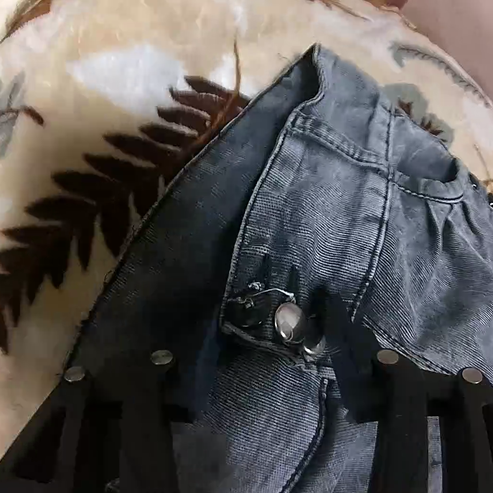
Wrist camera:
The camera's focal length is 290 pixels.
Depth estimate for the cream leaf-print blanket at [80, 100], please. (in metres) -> 0.091 metres
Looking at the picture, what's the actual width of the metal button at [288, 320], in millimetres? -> 12 millimetres
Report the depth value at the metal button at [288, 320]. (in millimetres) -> 105 millimetres
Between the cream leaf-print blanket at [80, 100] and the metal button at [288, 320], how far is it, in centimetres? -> 11.9 centimetres
